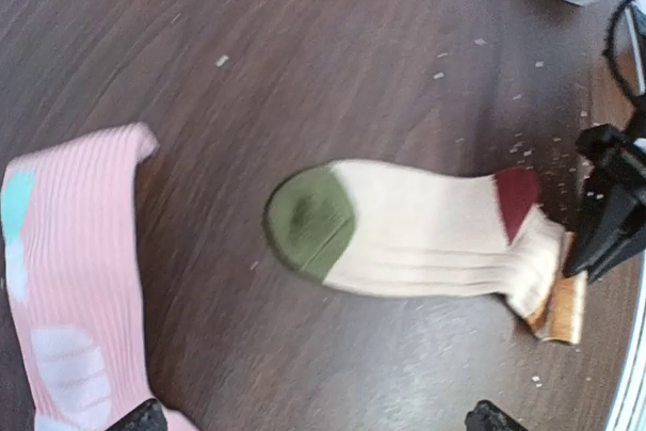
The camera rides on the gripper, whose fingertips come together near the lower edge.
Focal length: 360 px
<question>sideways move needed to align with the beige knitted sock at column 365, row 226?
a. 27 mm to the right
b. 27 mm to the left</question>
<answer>a</answer>
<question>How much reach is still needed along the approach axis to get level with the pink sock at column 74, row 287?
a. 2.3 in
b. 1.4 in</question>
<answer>a</answer>
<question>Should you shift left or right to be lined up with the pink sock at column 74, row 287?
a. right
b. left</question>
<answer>b</answer>
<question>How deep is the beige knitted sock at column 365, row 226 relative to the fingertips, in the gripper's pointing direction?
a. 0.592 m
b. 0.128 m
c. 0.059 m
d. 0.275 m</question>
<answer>b</answer>
